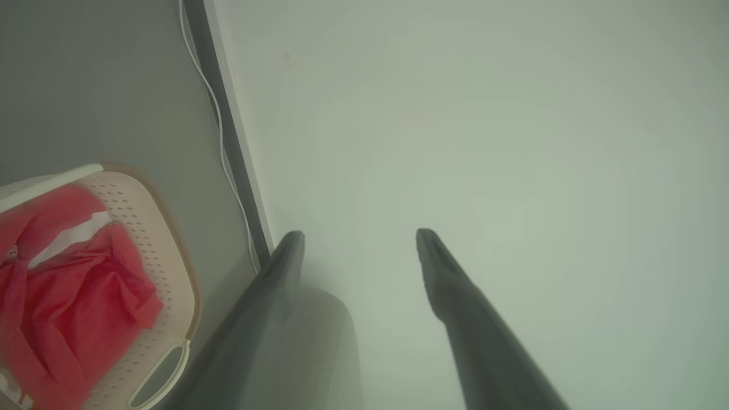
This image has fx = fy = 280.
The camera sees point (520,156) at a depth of 61.8cm.
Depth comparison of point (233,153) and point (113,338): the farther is point (233,153).
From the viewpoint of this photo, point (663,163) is 56.7cm away.
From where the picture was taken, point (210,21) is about 57.3cm away.
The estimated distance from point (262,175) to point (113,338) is 49.2cm.
